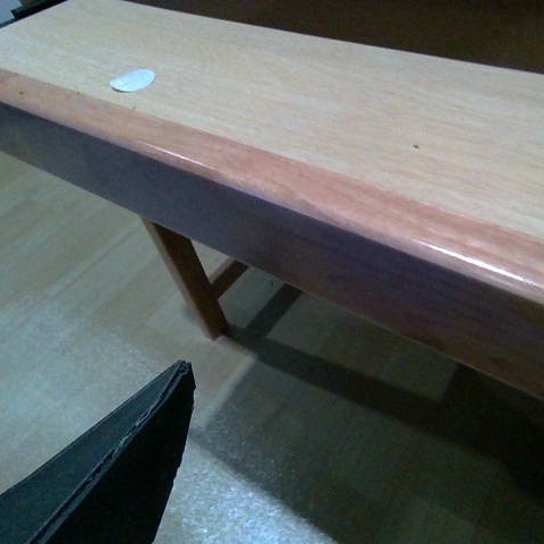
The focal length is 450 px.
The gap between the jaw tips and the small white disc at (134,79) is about 23.2 cm.
